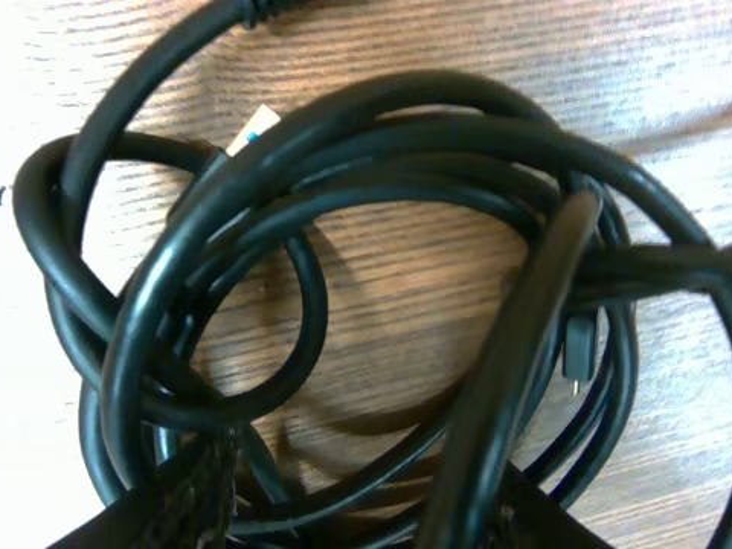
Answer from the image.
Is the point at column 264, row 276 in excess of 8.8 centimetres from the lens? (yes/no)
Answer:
yes
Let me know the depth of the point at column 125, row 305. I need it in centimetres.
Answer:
Roughly 7.4 centimetres.
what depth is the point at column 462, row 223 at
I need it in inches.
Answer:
Somewhere near 4.9 inches.
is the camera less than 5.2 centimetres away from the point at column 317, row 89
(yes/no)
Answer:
no
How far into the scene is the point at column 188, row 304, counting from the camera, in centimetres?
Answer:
It's 9.2 centimetres away.
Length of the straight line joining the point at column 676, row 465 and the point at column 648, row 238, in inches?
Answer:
That's roughly 3.2 inches.
